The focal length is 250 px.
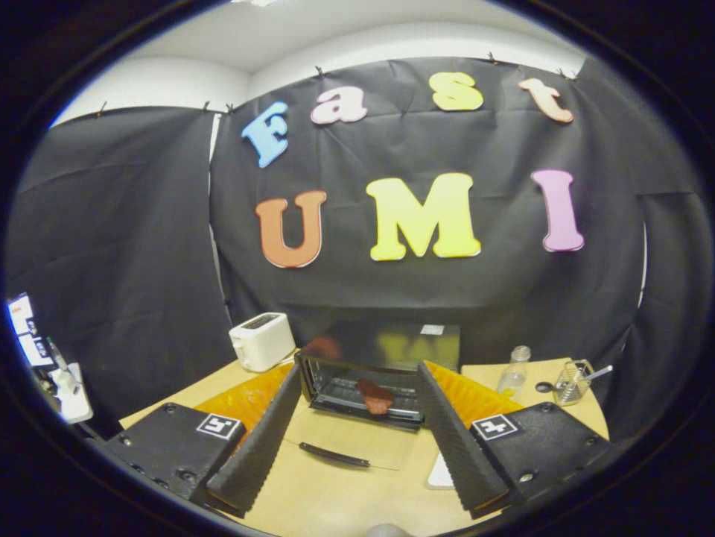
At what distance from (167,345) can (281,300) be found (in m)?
0.545

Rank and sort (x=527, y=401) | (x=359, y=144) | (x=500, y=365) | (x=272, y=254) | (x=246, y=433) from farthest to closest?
(x=272, y=254)
(x=359, y=144)
(x=500, y=365)
(x=527, y=401)
(x=246, y=433)

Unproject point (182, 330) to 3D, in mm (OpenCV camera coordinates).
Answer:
(-711, 280, 745)

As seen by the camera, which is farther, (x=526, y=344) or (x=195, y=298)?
(x=195, y=298)

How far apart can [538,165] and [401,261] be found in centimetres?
63.4

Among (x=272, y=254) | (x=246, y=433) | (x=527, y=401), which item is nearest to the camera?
(x=246, y=433)

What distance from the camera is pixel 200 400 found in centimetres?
49.4

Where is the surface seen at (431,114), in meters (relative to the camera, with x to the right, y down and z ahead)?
(0.269, -0.636, 0.667)

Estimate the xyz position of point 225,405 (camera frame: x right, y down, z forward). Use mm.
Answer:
(-63, 73, 83)

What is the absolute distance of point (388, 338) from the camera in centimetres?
52.8

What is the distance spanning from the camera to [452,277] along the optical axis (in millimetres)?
715

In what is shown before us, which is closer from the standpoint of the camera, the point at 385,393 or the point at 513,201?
the point at 385,393

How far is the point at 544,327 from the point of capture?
0.603 metres

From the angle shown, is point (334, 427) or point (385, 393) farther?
point (385, 393)

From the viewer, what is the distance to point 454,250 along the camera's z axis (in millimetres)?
708

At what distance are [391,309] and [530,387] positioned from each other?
53.6 centimetres

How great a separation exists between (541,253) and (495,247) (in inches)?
6.46

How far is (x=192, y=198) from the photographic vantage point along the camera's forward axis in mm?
844

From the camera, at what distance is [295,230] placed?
896 mm

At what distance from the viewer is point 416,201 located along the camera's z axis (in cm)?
73.7

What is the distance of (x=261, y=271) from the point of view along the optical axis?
38.55 inches

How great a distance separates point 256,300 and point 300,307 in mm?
258

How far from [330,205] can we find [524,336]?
0.864 meters
